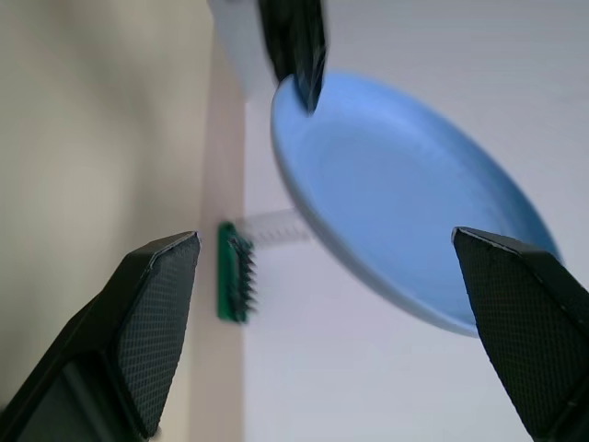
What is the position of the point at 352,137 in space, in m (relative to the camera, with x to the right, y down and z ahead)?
(0.040, -0.055, 0.234)

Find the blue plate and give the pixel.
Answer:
[405, 230]

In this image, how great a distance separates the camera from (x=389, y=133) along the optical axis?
0.255 meters

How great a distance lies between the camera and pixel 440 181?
24.5 centimetres

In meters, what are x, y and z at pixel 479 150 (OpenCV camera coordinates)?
(0.136, -0.052, 0.260)

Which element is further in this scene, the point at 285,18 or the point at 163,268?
the point at 285,18

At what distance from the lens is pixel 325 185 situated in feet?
0.643

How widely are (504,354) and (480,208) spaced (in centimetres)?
18.1

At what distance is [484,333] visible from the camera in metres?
0.085

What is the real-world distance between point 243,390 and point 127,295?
0.605 meters

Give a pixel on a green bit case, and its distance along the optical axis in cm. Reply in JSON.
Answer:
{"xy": [236, 273], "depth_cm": 56.7}

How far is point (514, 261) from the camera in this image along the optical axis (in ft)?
0.243

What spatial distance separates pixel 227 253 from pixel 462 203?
15.12 inches

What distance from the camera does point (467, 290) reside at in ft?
0.308

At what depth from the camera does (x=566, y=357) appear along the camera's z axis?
6.0cm

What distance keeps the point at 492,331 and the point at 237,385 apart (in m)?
0.568

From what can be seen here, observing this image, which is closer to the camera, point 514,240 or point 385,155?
point 514,240

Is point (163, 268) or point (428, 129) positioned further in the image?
point (428, 129)

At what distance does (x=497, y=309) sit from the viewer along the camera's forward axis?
80 mm
